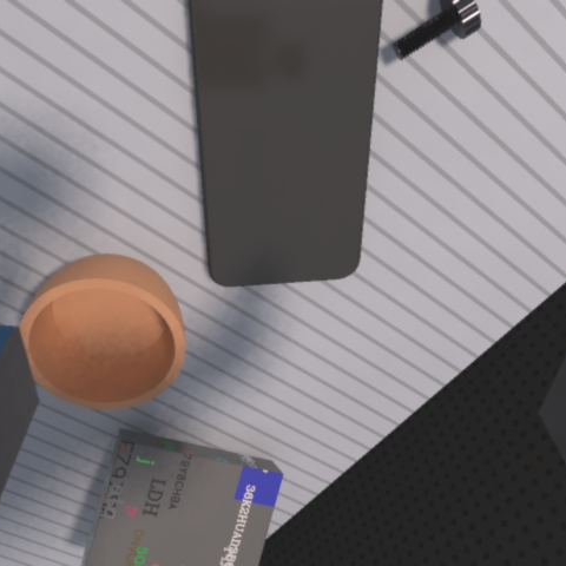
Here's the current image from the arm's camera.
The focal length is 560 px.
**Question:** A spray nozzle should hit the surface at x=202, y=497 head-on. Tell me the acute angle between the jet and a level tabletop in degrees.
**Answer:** 60

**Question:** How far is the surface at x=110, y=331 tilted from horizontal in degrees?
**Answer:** 0

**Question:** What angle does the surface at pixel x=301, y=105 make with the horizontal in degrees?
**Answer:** 0

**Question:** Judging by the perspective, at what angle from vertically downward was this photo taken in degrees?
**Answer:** 32

